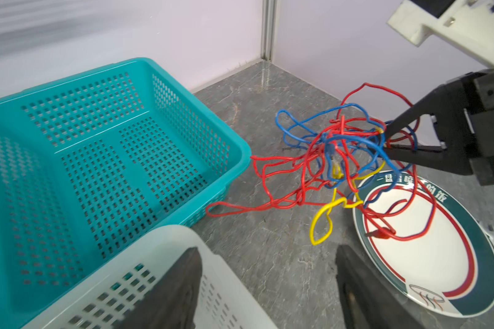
> Is the plate located at (443,268) out of reach for the gripper fingertips if they can only go 0.71 m in a straight line?
no
> If the gripper wants to line up with the teal basket located at (103,154), which way should it move laterally?
left
> Ignoring left and right, is the plate located at (443,268) up or down from the teal basket located at (103,154) in the picture?
down
